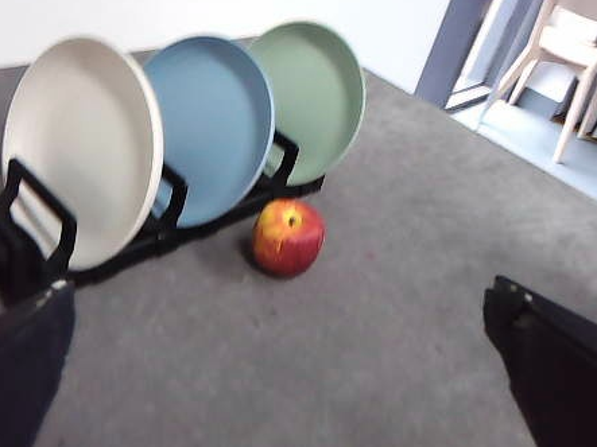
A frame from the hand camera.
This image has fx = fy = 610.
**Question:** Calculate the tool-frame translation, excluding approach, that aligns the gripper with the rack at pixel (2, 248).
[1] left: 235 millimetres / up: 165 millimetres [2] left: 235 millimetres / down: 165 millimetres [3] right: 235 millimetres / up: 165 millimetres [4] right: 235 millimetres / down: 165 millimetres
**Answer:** 2

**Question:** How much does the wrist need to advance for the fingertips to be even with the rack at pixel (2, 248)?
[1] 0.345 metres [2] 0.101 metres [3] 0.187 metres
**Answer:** 1

